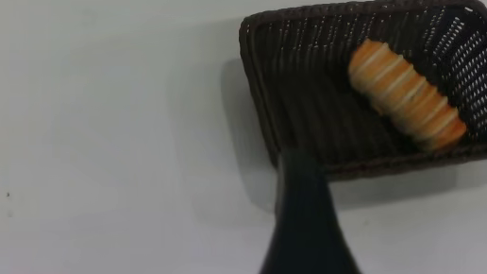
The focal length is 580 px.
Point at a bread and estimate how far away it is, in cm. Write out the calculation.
Position in the image: (405, 96)
Opposite edges: (388, 116), (425, 77)
Size in pixels = sqrt((425 - 388)**2 + (116 - 77)**2) = 54 px
Actual size ~ 6.0 cm
Depth = focal length * actual size / size in pixels = 580 * 6.0 / 54 = 64.4 cm
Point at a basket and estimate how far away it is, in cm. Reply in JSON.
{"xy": [252, 79], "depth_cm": 58.7}
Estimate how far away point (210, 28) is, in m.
0.743
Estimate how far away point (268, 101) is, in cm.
57.1
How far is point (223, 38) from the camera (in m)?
0.737
